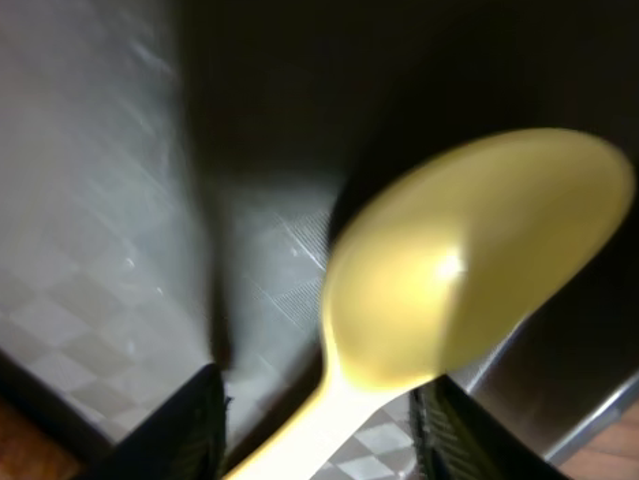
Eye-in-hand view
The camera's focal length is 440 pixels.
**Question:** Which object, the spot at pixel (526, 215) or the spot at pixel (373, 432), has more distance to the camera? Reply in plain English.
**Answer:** The spot at pixel (373, 432) is further.

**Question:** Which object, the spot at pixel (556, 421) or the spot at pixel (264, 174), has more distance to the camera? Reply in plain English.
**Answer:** The spot at pixel (556, 421) is further.

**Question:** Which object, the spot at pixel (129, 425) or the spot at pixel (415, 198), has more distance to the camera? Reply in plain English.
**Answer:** The spot at pixel (129, 425) is further.

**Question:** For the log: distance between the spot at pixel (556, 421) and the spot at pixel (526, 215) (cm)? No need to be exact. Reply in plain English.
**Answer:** roughly 5 cm

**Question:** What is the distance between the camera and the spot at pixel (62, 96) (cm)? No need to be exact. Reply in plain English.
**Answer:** 6 cm, roughly.

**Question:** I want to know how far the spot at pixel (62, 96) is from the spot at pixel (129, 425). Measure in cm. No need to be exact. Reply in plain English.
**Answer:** 9 cm

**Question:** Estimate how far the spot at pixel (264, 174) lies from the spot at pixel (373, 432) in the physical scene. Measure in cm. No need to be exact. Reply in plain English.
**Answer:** Looks like 8 cm.

